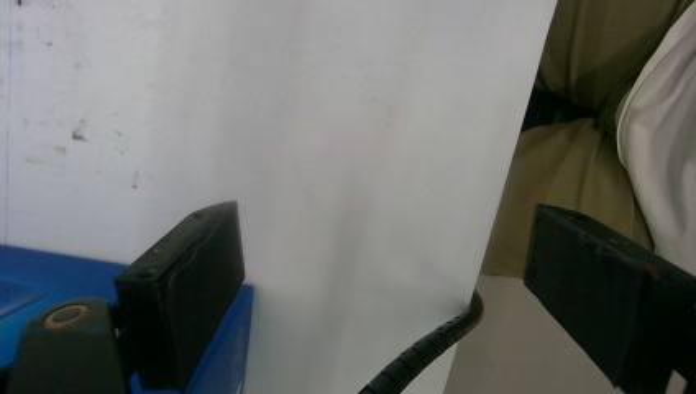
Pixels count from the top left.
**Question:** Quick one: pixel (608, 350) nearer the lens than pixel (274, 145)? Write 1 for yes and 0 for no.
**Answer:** 1

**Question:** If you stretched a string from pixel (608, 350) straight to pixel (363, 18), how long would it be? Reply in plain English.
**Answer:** Somewhere around 7.5 inches.

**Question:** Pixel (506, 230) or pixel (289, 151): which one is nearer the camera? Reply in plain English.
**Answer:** Pixel (289, 151) is closest.

